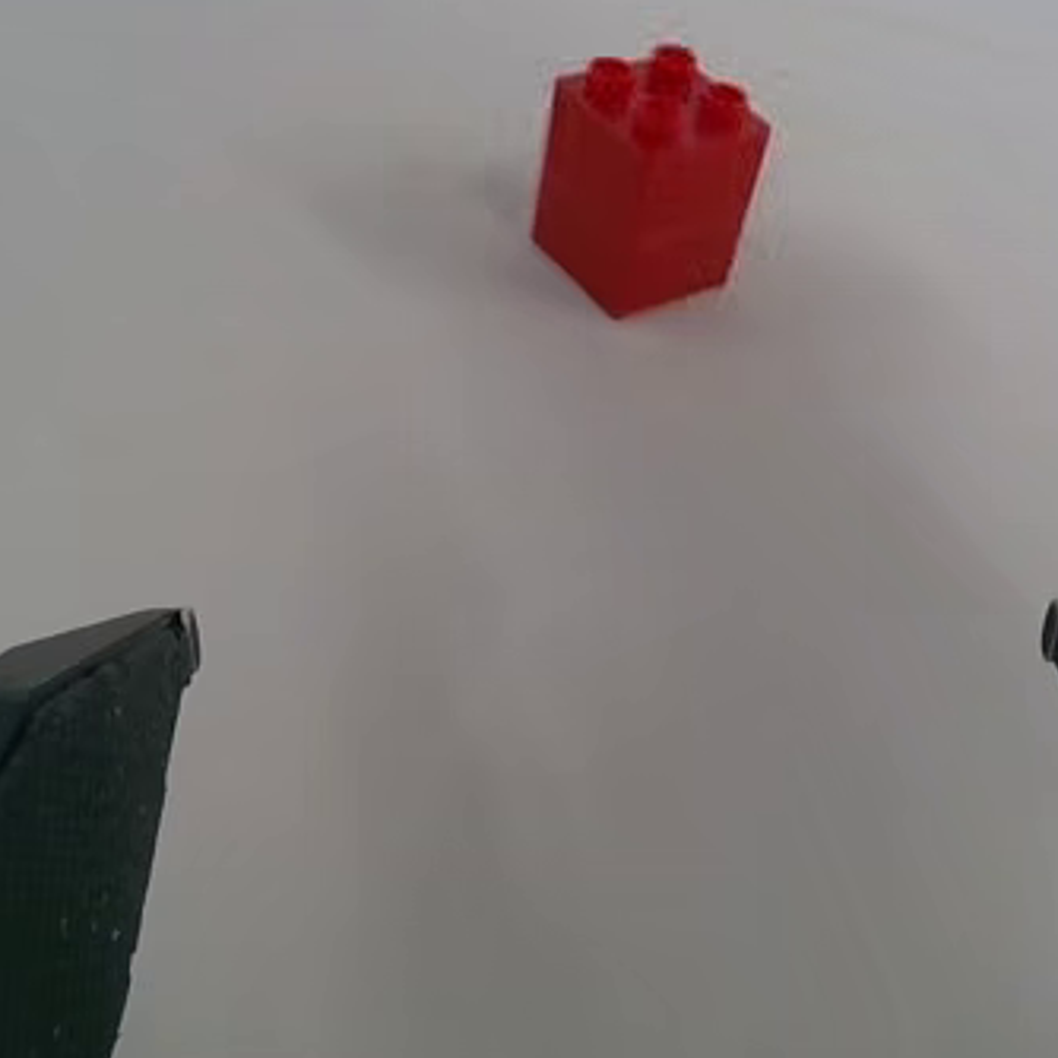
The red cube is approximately 4.2 centimeters in width.
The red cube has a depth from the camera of 23.3 centimeters.
